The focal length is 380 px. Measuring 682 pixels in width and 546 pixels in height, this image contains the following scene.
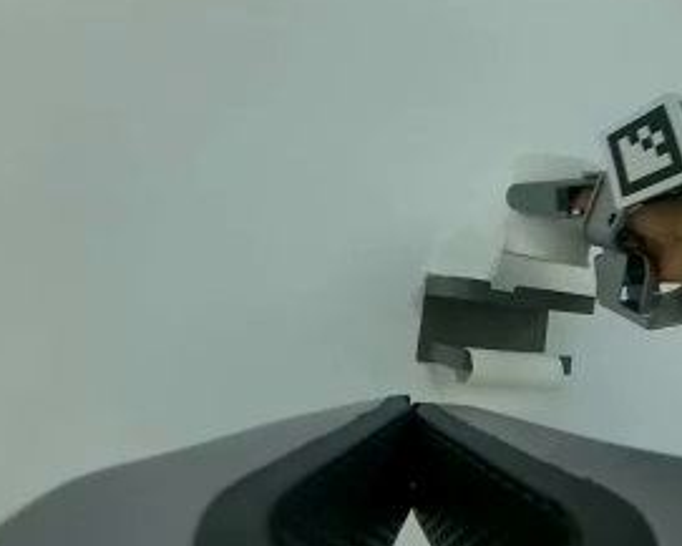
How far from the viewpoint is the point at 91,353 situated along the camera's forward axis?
39.1cm

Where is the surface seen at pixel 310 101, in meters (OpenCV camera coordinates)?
(-0.040, -0.202, 0.425)

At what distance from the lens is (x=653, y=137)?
0.625 ft

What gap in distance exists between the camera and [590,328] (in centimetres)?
44.1

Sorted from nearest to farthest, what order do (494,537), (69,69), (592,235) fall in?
(494,537) < (592,235) < (69,69)

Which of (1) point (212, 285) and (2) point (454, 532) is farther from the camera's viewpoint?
(1) point (212, 285)

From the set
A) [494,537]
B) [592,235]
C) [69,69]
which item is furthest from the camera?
[69,69]

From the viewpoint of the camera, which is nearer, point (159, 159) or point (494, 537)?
point (494, 537)

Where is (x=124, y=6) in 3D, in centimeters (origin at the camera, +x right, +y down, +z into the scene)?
(-30.2, -33.8, 40.9)

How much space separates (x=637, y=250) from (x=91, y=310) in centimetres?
52.0

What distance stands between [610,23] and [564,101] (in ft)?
0.772

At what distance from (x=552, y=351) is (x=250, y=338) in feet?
1.193

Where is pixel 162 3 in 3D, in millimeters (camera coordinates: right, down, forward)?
(-249, -342, 415)

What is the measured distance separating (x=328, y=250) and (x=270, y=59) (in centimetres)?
24.7

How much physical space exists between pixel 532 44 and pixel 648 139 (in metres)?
0.378

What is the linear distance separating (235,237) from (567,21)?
61.1cm

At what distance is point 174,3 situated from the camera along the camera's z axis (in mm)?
416

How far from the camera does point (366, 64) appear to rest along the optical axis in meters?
0.434

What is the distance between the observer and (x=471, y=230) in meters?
0.433

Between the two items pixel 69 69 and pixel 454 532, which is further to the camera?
pixel 69 69

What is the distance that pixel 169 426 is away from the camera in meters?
0.397

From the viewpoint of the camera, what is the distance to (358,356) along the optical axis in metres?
0.417

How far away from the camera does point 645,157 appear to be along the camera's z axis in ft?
0.646
